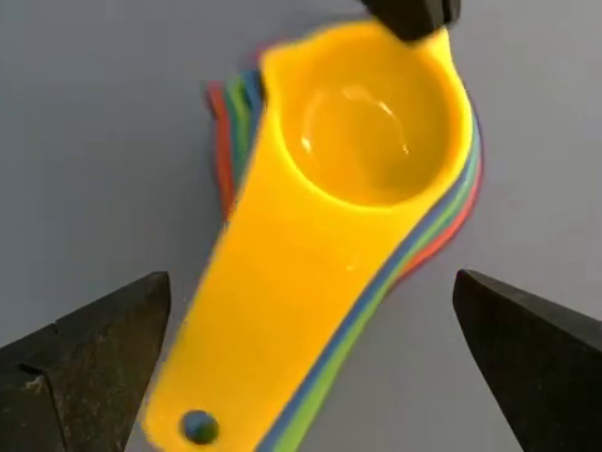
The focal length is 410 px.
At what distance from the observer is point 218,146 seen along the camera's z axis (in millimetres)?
174

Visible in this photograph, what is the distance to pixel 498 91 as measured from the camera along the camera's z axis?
190 mm

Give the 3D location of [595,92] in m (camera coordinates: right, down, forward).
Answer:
(0.137, -0.062, 0.194)

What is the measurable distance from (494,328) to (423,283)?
0.260ft

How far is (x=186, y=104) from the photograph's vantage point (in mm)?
177

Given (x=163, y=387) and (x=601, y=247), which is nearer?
(x=163, y=387)

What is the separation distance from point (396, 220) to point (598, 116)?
15.9 cm

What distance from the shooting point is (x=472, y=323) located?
0.10 meters

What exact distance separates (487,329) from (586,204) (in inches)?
4.95

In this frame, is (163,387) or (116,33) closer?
(163,387)

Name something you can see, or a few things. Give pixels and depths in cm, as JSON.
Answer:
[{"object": "measuring cups", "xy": [368, 119], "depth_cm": 11.1}]

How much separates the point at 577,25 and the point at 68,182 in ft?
0.81

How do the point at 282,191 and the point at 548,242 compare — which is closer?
the point at 282,191

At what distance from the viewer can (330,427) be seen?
0.16 meters

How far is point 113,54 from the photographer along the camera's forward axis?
0.587 feet

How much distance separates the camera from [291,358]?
0.10m

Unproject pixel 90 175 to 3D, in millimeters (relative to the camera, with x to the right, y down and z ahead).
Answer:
(-88, -21, 168)

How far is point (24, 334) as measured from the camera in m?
0.15
